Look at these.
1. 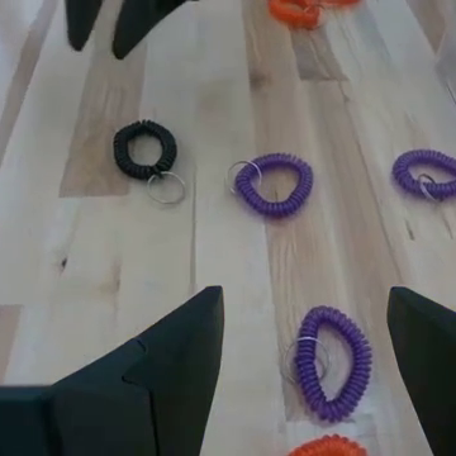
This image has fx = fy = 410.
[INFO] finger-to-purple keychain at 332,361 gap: 11.7 cm.
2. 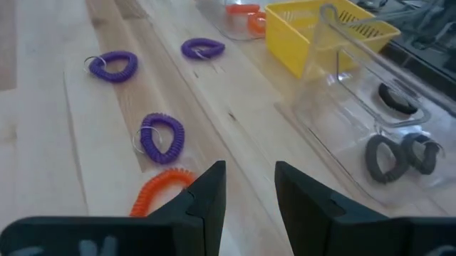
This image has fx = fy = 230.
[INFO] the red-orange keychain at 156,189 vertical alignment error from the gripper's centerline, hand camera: 5.1 cm down.
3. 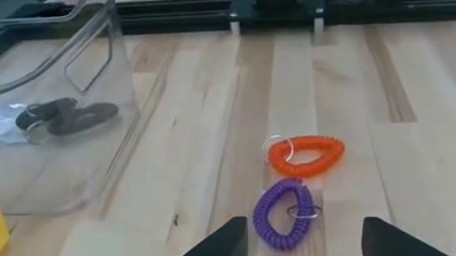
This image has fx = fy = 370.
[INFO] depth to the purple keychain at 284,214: 26.1 cm.
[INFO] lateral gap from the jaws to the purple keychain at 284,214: 0.3 cm to the left.
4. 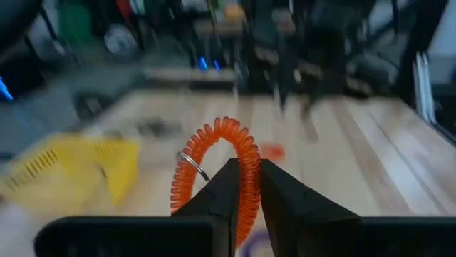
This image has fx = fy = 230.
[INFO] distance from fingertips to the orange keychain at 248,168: 0.9 cm.
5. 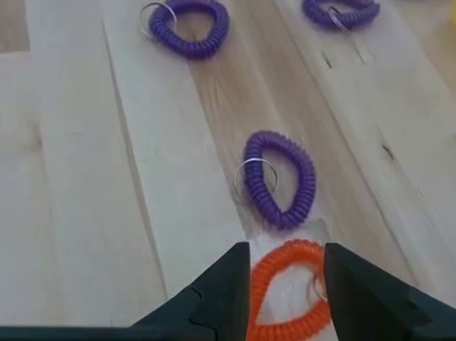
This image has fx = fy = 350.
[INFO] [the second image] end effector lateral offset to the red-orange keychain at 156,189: 6.7 cm to the left.
